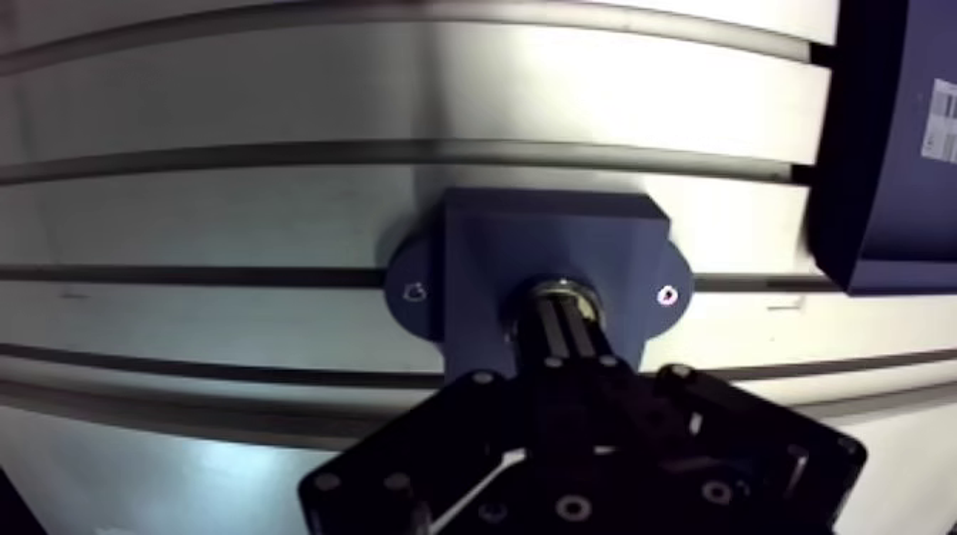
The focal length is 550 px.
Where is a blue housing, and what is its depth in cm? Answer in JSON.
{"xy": [484, 249], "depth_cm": 17.7}
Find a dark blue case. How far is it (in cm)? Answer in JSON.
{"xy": [883, 141], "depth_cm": 14.8}
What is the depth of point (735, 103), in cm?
17.4
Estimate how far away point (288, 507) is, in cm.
25.6
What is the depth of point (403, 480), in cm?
9.8
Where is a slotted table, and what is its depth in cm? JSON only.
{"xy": [214, 113], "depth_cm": 17.6}
